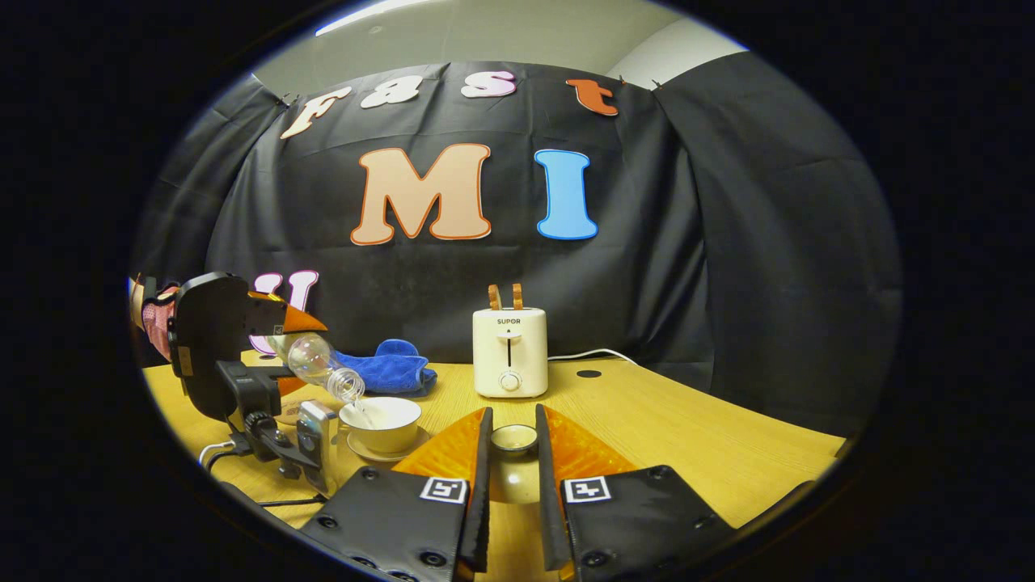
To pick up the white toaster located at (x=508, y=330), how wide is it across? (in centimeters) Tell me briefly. The white toaster located at (x=508, y=330) measures 12.5 centimeters across.
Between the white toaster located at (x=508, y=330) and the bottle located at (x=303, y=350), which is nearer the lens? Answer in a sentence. Looking at the bottle located at (x=303, y=350) and the white toaster located at (x=508, y=330), what sits nearer the lens is the bottle.
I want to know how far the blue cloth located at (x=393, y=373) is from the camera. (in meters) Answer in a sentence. The range from the camera to the blue cloth located at (x=393, y=373) is 0.419 meters.
